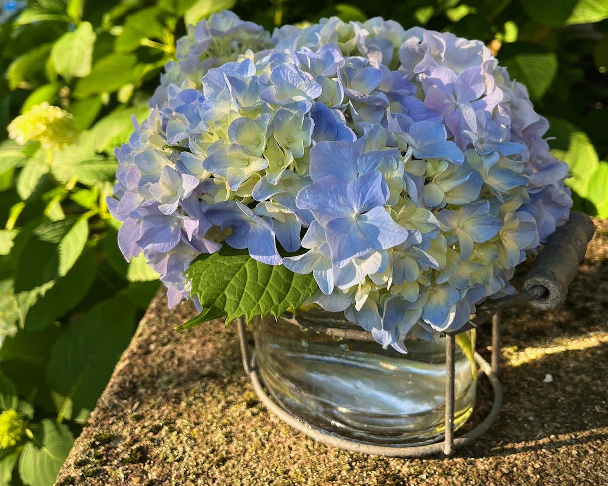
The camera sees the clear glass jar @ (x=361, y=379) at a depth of 47 centimeters.
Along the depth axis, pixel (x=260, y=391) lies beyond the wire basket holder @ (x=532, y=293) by 11 centimeters.
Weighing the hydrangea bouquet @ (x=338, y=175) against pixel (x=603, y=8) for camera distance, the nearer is the hydrangea bouquet @ (x=338, y=175).
